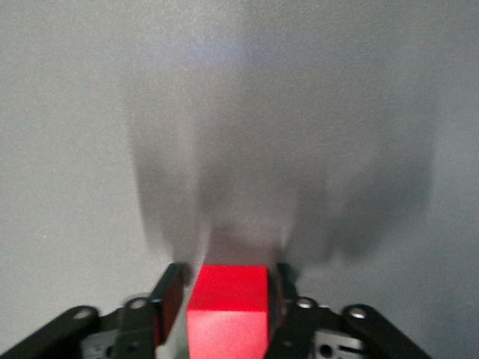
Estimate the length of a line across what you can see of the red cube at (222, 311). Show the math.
Physical span ≈ 3.4 cm
Edges: (186, 311), (268, 311)
Apparent span = 268 − 186 = 82 px
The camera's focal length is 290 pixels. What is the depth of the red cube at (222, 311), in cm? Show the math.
Distance from the camera = focal length × physical span / apparent span = 290 × 3.4 / 82 = 12.0 cm
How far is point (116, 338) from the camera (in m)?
0.09
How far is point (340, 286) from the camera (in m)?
0.15
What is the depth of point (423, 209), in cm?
13.7
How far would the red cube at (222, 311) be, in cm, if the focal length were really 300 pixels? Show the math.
Distance from the camera = focal length × physical span / apparent span = 300 × 3.4 / 82 = 12.4 cm
